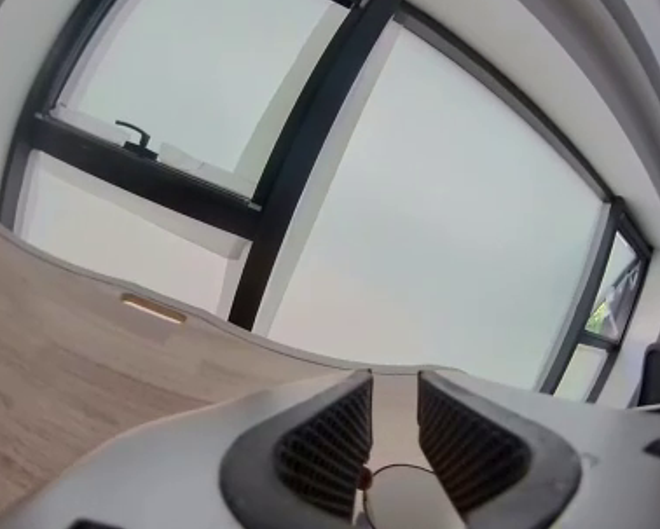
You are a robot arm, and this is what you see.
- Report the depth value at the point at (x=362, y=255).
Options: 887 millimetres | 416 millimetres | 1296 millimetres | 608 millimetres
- 887 millimetres
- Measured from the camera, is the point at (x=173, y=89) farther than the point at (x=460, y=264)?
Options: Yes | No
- No
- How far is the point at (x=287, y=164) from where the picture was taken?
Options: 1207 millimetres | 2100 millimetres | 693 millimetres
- 693 millimetres
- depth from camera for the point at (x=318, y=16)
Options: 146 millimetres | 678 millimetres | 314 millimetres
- 678 millimetres
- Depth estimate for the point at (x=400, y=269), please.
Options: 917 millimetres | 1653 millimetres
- 917 millimetres
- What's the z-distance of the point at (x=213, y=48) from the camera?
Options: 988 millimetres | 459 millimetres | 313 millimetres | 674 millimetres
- 674 millimetres
